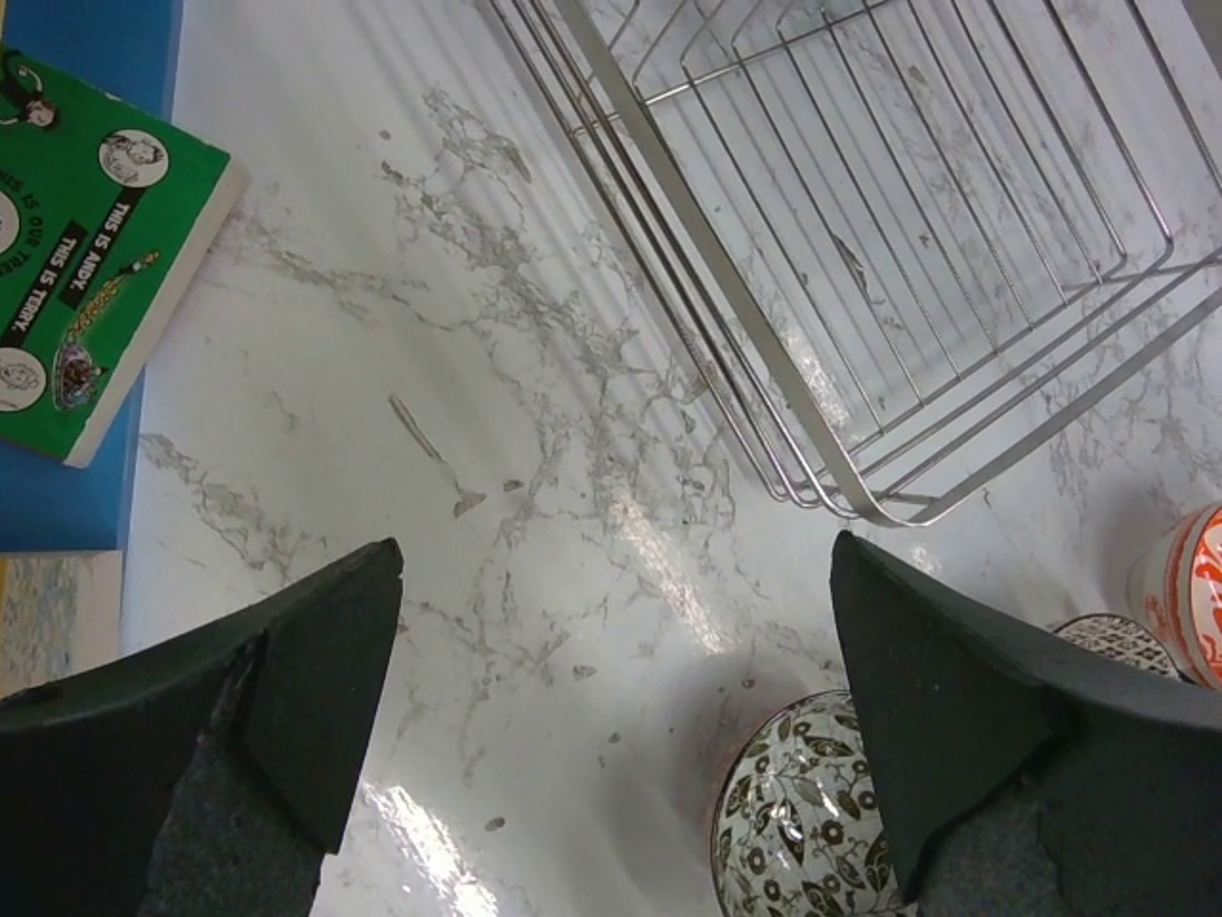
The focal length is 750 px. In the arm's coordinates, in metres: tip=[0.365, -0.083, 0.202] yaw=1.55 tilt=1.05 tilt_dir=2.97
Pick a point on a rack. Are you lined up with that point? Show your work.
Rack: at (913, 224)
Where the gripper would land if it went straight down: (507, 568)
Offset right in the image ≈ 0.225 m
Offset up in the image ≈ 0.192 m
Image right, in the arm's axes = (cos(yaw), sin(yaw)) = (cos(1.55), sin(1.55)) = (0.021, 1.000)
Image up, in the arm's axes = (-sin(yaw), cos(yaw)) = (-1.000, 0.021)
Move = offset right × image right + offset up × image up = 0.225 × (0.021, 1.000) + 0.192 × (-1.000, 0.021) = (-0.187, 0.229) m
Target = tip + move = (0.365, -0.083) + (-0.187, 0.229) = (0.178, 0.146) m
Length of the move = √((-0.187)² + 0.229²) = 0.296 m
Lined up (within 0.02 m)? 0.296 ≥ 0.02, so no
